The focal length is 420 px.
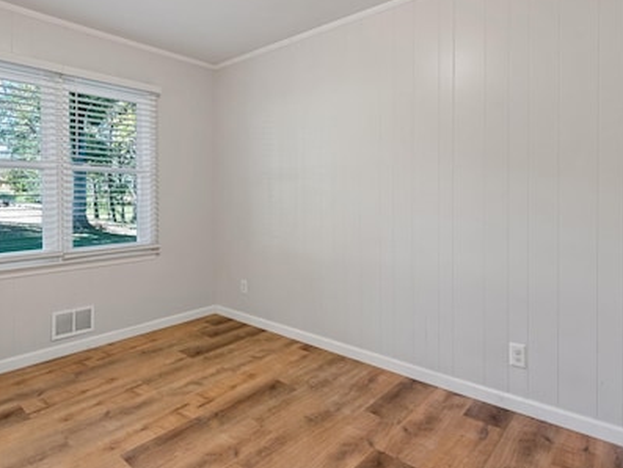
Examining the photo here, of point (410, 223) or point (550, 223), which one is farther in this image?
point (410, 223)

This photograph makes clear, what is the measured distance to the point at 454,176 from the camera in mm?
2771

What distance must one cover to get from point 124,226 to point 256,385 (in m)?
1.76

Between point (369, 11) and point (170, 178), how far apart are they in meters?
2.14

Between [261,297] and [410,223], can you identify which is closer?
[410,223]

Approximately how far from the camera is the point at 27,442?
6.38 feet

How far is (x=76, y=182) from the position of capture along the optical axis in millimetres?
2969

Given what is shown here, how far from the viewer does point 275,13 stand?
9.50 ft

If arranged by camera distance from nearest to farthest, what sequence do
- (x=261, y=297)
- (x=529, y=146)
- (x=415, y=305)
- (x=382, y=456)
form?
(x=382, y=456)
(x=529, y=146)
(x=415, y=305)
(x=261, y=297)

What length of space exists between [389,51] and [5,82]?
2674 millimetres

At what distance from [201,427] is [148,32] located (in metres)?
2.86

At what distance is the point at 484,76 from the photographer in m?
2.61

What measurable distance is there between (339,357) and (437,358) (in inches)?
28.0

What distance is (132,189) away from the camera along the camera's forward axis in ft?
11.2

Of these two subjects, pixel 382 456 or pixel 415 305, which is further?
pixel 415 305

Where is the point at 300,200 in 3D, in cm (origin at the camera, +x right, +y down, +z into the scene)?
(-13, -29, 351)

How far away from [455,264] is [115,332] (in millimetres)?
2621

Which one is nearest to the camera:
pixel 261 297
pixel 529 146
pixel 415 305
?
pixel 529 146

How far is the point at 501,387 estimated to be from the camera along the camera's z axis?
2.73 m

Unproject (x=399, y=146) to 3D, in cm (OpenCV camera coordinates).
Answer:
(56, -61, 295)

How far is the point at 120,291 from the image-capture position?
10.9ft

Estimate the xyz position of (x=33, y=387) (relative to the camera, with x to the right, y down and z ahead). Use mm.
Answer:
(-1788, 983, 2460)

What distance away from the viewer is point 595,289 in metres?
2.43
